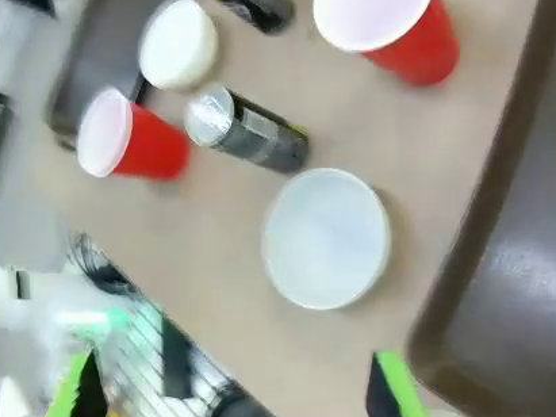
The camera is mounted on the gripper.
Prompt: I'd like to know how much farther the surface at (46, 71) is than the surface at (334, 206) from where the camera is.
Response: Around 264 cm

